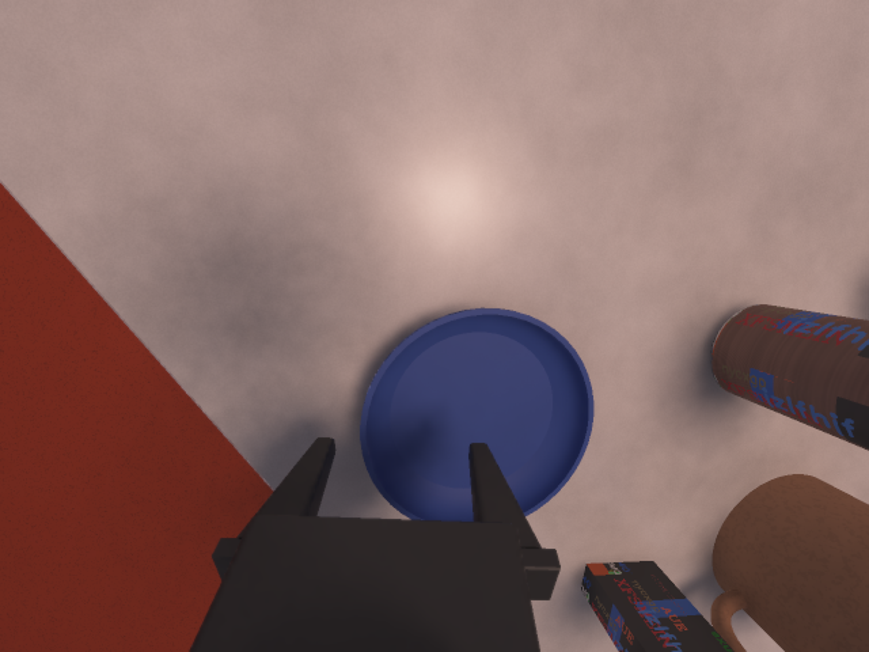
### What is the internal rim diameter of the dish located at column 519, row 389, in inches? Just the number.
4.3

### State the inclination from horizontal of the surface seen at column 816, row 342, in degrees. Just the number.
90

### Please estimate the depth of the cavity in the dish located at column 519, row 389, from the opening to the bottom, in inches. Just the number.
0.6

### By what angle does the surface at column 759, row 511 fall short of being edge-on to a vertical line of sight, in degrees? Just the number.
0

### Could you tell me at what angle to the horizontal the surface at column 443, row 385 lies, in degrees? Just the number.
0

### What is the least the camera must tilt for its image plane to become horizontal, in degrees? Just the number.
15

